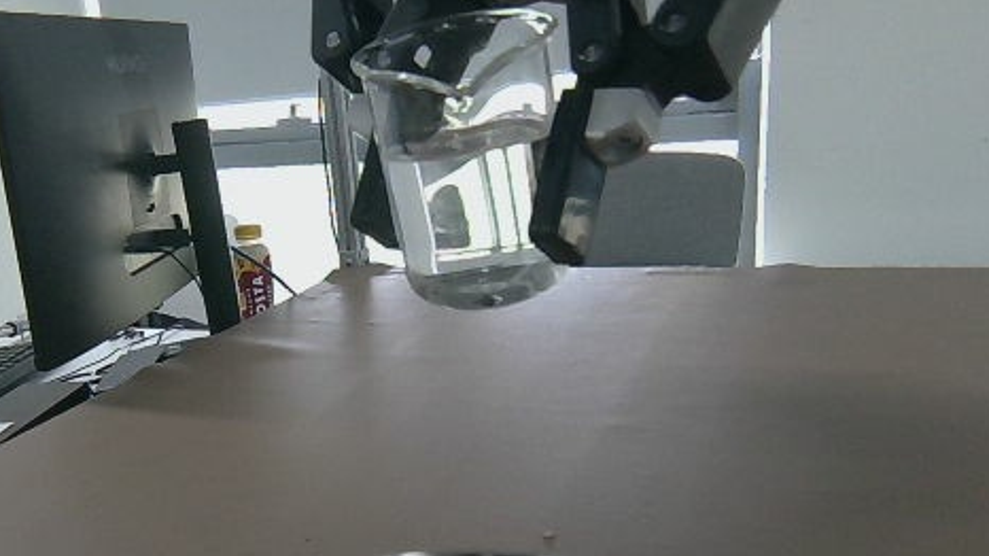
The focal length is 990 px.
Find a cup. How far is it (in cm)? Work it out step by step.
Pixel: (459, 85)
Edges: (453, 16), (458, 307)
Span in pixels = sqrt((458 - 453)**2 + (307 - 16)**2) = 291 px
Actual span ~ 6.5 cm
Distance from the camera = focal length * actual span / span in pixels = 990 * 6.5 / 291 = 22.1 cm
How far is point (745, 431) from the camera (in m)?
0.719
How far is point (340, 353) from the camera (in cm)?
100.5
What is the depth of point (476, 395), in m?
0.847
